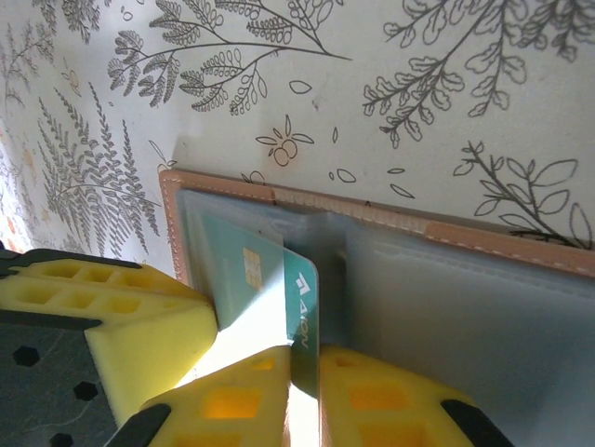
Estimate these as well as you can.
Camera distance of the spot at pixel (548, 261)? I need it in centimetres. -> approximately 6.2 centimetres
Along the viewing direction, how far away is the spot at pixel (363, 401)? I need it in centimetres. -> approximately 7.2 centimetres
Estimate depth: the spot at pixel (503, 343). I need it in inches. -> approximately 2.7 inches
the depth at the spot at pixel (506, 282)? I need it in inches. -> approximately 2.6 inches
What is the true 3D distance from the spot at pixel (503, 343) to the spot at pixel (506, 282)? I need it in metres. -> approximately 0.012 metres
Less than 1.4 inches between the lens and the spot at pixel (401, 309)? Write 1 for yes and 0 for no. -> 0
